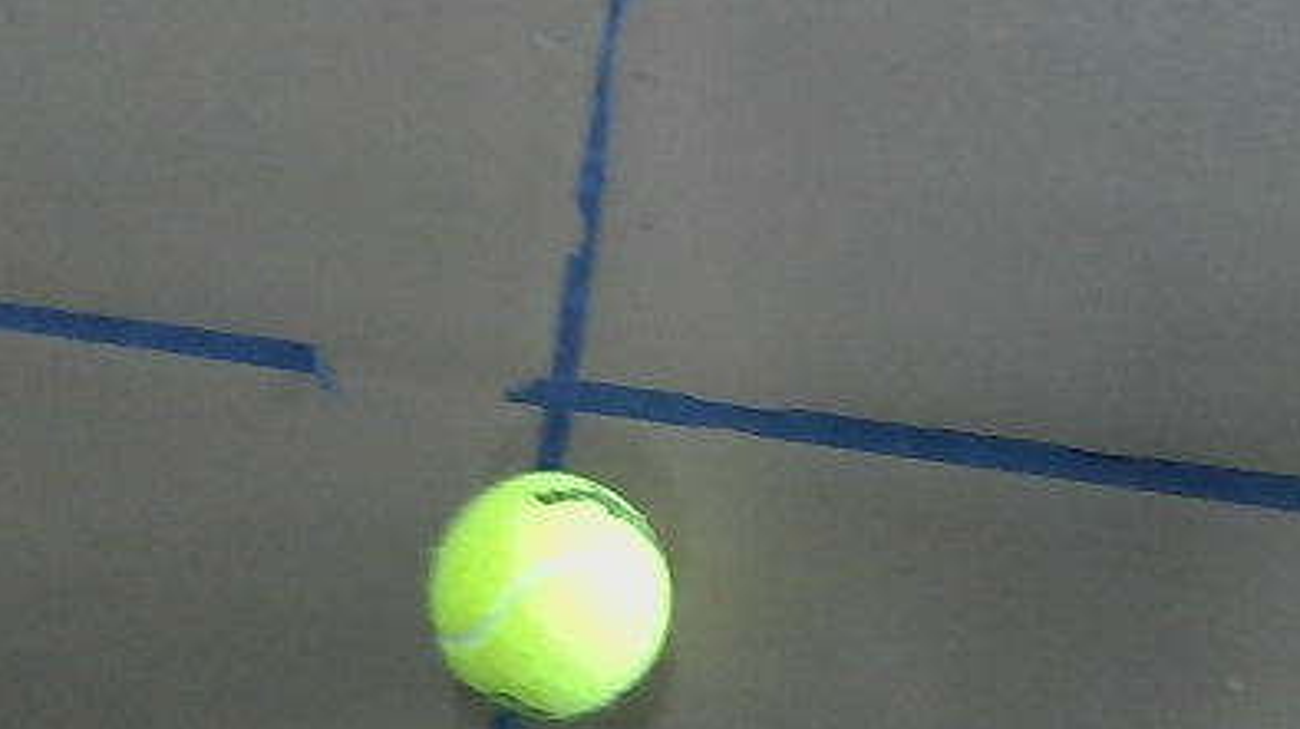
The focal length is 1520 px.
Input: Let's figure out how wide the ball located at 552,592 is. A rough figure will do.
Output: 7 cm or so.
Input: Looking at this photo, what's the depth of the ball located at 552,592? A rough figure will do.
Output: It's 42 cm away.
